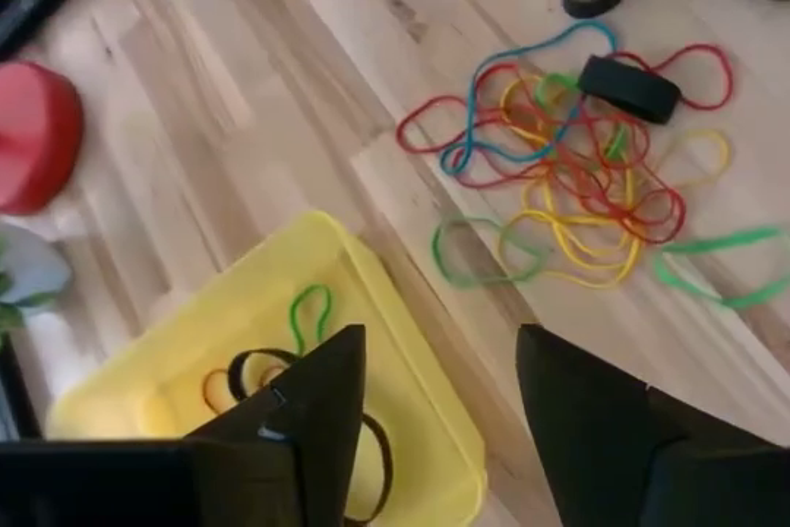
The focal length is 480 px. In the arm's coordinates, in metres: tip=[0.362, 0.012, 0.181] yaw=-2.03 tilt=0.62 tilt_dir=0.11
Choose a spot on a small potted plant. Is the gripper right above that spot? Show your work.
Small potted plant: at (2, 271)
Going straight down, the gripper lands at: (540, 345)
Offset right in the picture ≈ -0.370 m
Offset up in the picture ≈ 0.057 m
Picture right, in the arm's axes = (cos(yaw), sin(yaw)) = (cos(-2.03), sin(-2.03)) = (-0.443, -0.896)
Picture up, in the arm's axes = (-sin(yaw), cos(yaw)) = (0.896, -0.443)
Move = offset right × picture right + offset up × picture up = -0.370 × (-0.443, -0.896) + 0.057 × (0.896, -0.443) = (0.215, 0.306) m
New position = tip + move = (0.362, 0.012) + (0.215, 0.306) = (0.577, 0.318) m
Length of the move = √(0.215² + 0.306²) = 0.374 m
Lined up (within 0.02 m)? 0.374 ≥ 0.02, so no
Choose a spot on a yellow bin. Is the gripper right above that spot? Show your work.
Yellow bin: at (138, 400)
Going straight down, the gripper lands at: (540, 345)
Offset right in the picture ≈ -0.311 m
Offset up in the picture ≈ -0.041 m
Picture right, in the arm's axes = (cos(yaw), sin(yaw)) = (cos(-2.03), sin(-2.03)) = (-0.443, -0.896)
Picture up, in the arm's axes = (-sin(yaw), cos(yaw)) = (0.896, -0.443)
Move = offset right × picture right + offset up × picture up = -0.311 × (-0.443, -0.896) + (-0.041) × (0.896, -0.443) = (0.101, 0.297) m
New position = tip + move = (0.362, 0.012) + (0.101, 0.297) = (0.463, 0.309) m
Length of the move = √(0.101² + 0.297²) = 0.314 m
Lined up (within 0.02 m)? 0.314 ≥ 0.02, so no
